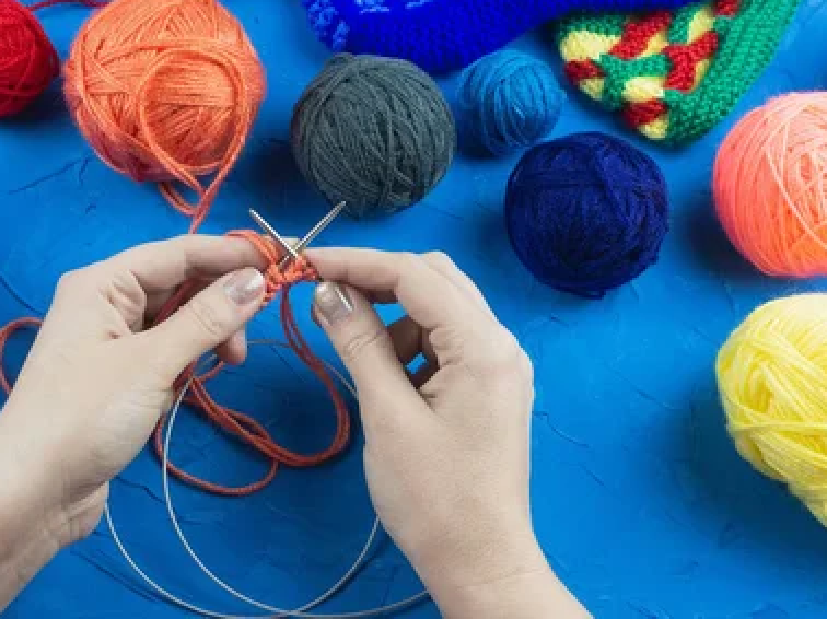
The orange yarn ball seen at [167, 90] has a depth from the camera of 72.0 cm.
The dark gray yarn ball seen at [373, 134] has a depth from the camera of 71.4 cm.
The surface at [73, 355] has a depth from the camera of 64.3 cm.
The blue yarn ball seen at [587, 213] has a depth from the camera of 71.5 cm.
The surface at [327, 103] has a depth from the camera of 72.5 cm.
